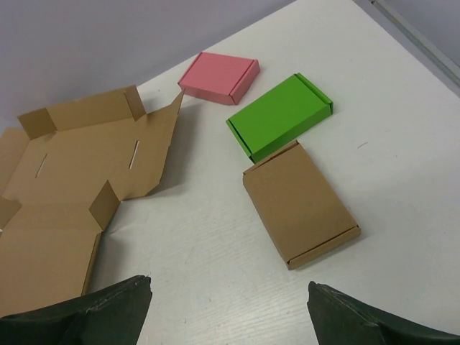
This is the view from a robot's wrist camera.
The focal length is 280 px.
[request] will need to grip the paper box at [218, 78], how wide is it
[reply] approximately 75mm
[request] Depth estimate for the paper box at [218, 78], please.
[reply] approximately 427mm
